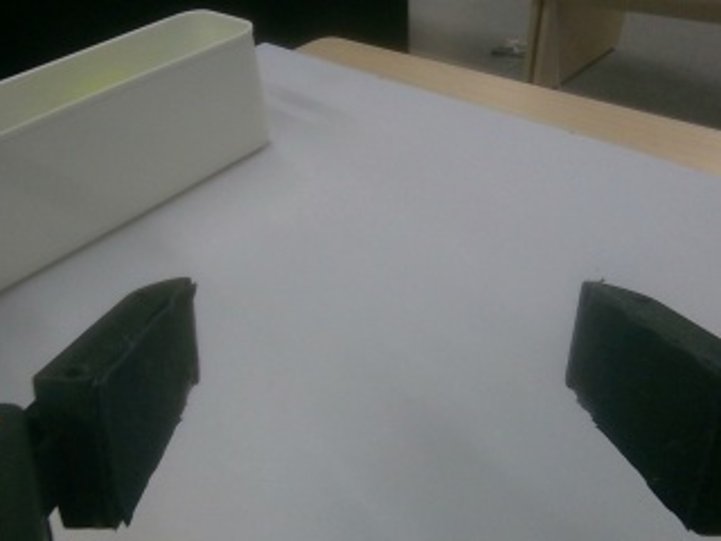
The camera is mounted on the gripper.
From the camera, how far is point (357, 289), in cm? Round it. Roughly 29 centimetres.
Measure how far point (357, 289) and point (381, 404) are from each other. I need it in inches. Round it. Just about 3 inches.
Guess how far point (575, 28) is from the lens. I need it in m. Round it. Maybe 1.77 metres.
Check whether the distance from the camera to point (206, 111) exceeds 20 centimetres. Yes.
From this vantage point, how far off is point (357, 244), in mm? Close to 314 millimetres.
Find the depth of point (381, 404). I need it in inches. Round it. The camera is 9 inches from point (381, 404).
